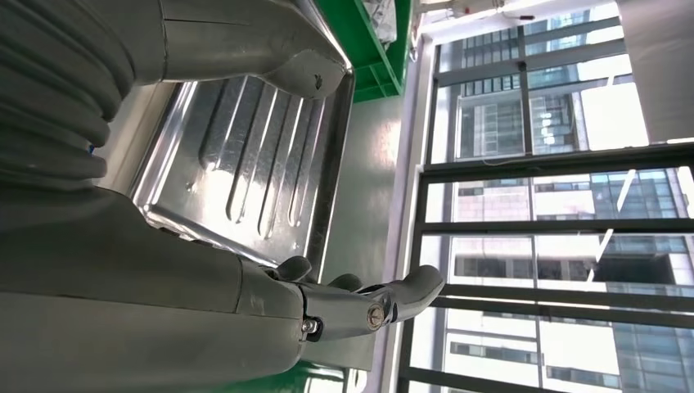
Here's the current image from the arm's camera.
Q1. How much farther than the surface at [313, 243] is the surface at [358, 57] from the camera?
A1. 11.9 cm

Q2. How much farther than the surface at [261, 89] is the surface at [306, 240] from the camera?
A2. 6.0 cm

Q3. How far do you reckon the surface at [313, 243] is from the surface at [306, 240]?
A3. 1.3 cm

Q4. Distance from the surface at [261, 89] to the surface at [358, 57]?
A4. 23.9 cm

